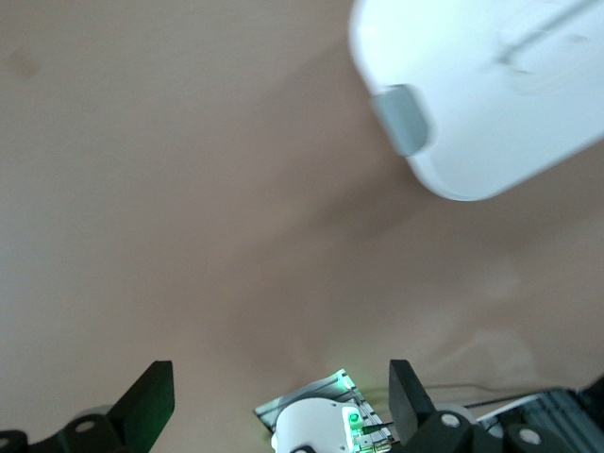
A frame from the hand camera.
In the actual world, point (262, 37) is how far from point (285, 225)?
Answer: 244 mm
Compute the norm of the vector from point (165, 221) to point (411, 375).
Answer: 463 mm
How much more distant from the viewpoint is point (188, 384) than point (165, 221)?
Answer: 131 mm
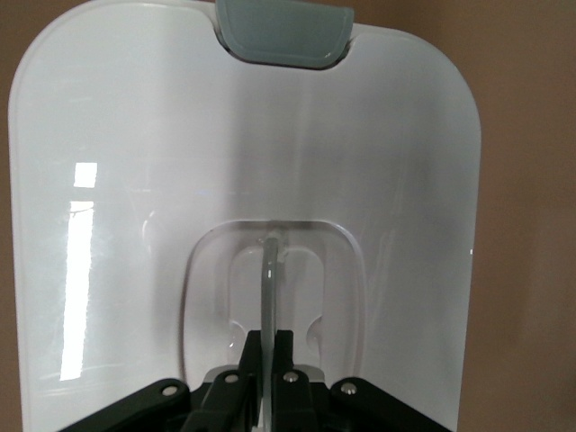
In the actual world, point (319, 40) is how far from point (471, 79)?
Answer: 232 mm
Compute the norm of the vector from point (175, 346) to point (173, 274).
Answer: 41 mm
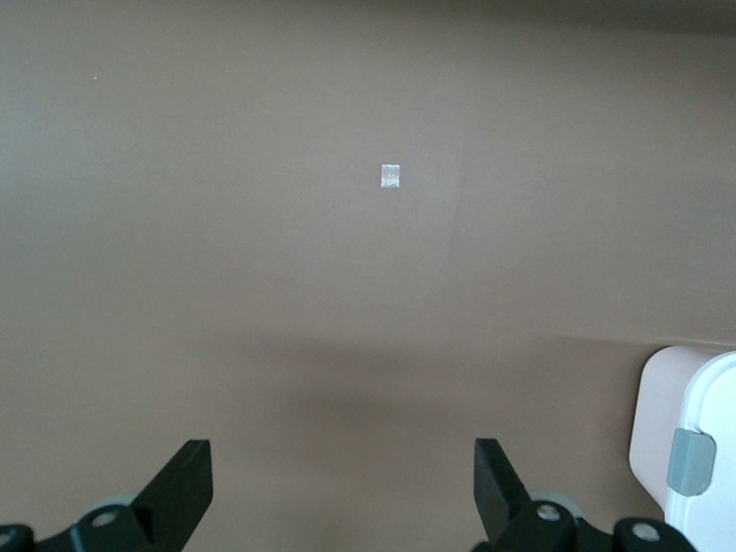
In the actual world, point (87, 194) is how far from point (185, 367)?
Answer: 269 mm
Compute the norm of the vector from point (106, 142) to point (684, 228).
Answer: 764 mm
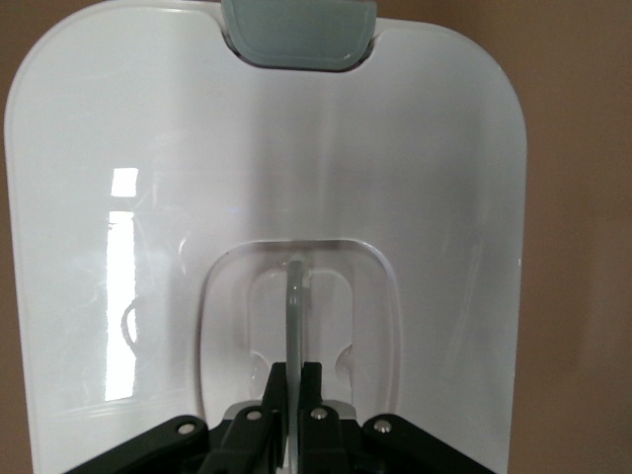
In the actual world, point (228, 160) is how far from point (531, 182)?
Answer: 303 mm
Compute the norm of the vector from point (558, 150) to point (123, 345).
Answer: 397 mm
